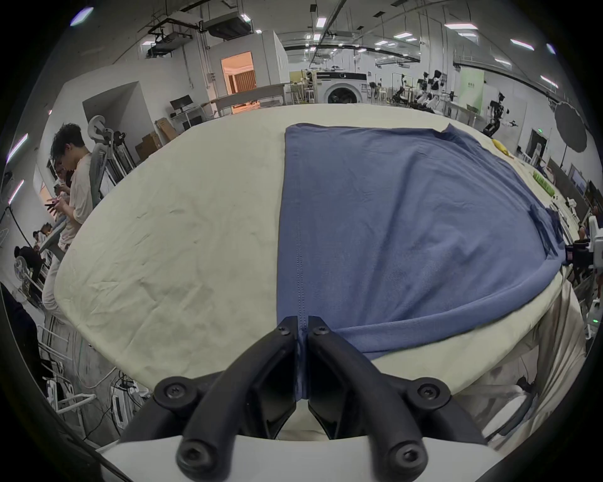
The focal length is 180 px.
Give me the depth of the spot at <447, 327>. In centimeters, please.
11.7 centimeters
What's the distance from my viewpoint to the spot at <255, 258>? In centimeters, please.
15.2 centimeters
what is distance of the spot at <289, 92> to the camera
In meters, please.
4.778 meters
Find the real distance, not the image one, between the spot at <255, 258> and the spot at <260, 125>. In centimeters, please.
49.8 centimeters
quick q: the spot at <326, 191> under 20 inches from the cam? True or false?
True
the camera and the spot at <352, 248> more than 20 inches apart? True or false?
False
